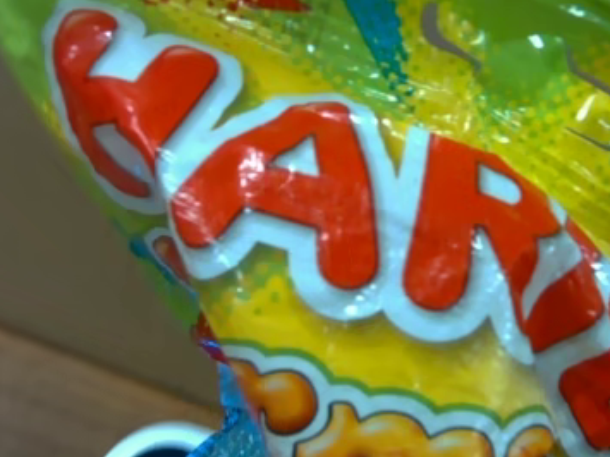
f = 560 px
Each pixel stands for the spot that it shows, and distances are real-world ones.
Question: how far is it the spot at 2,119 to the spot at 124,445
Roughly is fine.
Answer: About 13 centimeters

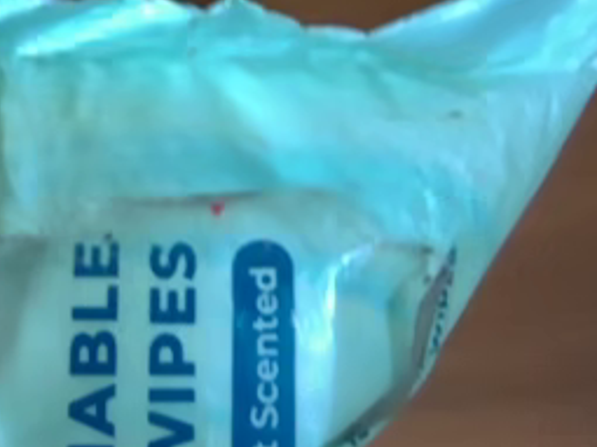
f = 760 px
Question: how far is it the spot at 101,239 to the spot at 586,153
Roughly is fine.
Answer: About 23 centimeters

